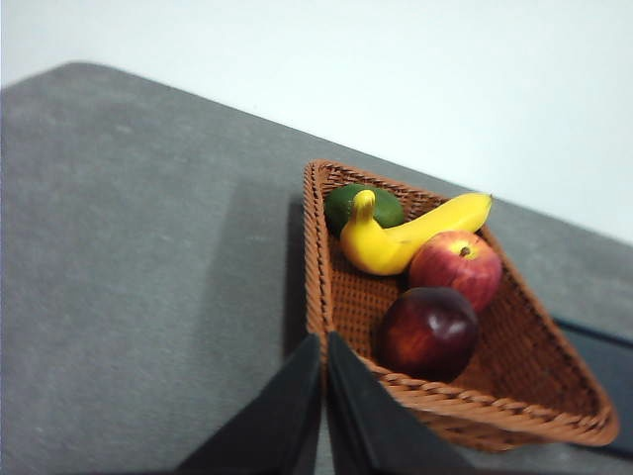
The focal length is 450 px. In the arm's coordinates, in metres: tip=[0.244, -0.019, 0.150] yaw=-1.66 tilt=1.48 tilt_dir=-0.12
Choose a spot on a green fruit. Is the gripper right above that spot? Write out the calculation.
Green fruit: at (341, 207)
Where the gripper would land: below the image
Gap right in the image ≈ 0.039 m
Gap up in the image ≈ 0.287 m
Image right, in the arm's axes = (cos(yaw), sin(yaw)) = (cos(-1.66), sin(-1.66)) = (-0.089, -0.996)
Image up, in the arm's axes = (-sin(yaw), cos(yaw)) = (0.996, -0.089)
Move = gap right * image right + gap up * image up = 0.039 * (-0.089, -0.996) + 0.287 * (0.996, -0.089) = (0.282, -0.064) m
Goal = tip + move = (0.244, -0.019) + (0.282, -0.064) = (0.526, -0.083) m
Length of the move = sqrt(0.282^2 + (-0.064)^2) = 0.289 m
Lined up (within 0.02 m)? 0.289 >= 0.02, so no
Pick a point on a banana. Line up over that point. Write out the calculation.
Banana: at (401, 238)
Where the gripper would land: below the image
Gap right in the image ≈ 0.091 m
Gap up in the image ≈ 0.250 m
Image right, in the arm's axes = (cos(yaw), sin(yaw)) = (cos(-1.66), sin(-1.66)) = (-0.089, -0.996)
Image up, in the arm's axes = (-sin(yaw), cos(yaw)) = (0.996, -0.089)
Move = gap right * image right + gap up * image up = 0.091 * (-0.089, -0.996) + 0.250 * (0.996, -0.089) = (0.241, -0.113) m
Goal = tip + move = (0.244, -0.019) + (0.241, -0.113) = (0.485, -0.132) m
Length of the move = sqrt(0.241^2 + (-0.113)^2) = 0.266 m
Lined up to begin with (within 0.02 m)? 0.266 >= 0.02, so no
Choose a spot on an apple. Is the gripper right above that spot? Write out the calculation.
Apple: at (457, 270)
Where the gripper would land: below the image
Gap right in the image ≈ 0.124 m
Gap up in the image ≈ 0.198 m
Image right, in the arm's axes = (cos(yaw), sin(yaw)) = (cos(-1.66), sin(-1.66)) = (-0.089, -0.996)
Image up, in the arm's axes = (-sin(yaw), cos(yaw)) = (0.996, -0.089)
Move = gap right * image right + gap up * image up = 0.124 * (-0.089, -0.996) + 0.198 * (0.996, -0.089) = (0.186, -0.141) m
Goal = tip + move = (0.244, -0.019) + (0.186, -0.141) = (0.430, -0.160) m
Length of the move = sqrt(0.186^2 + (-0.141)^2) = 0.233 m
Lined up (within 0.02 m)? 0.233 >= 0.02, so no
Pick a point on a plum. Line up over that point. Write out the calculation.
Plum: at (427, 333)
Where the gripper would land: below the image
Gap right in the image ≈ 0.091 m
Gap up in the image ≈ 0.128 m
Image right, in the arm's axes = (cos(yaw), sin(yaw)) = (cos(-1.66), sin(-1.66)) = (-0.089, -0.996)
Image up, in the arm's axes = (-sin(yaw), cos(yaw)) = (0.996, -0.089)
Move = gap right * image right + gap up * image up = 0.091 * (-0.089, -0.996) + 0.128 * (0.996, -0.089) = (0.119, -0.102) m
Goal = tip + move = (0.244, -0.019) + (0.119, -0.102) = (0.363, -0.121) m
Length of the move = sqrt(0.119^2 + (-0.102)^2) = 0.157 m
Lined up to begin with (within 0.02 m)? 0.157 >= 0.02, so no
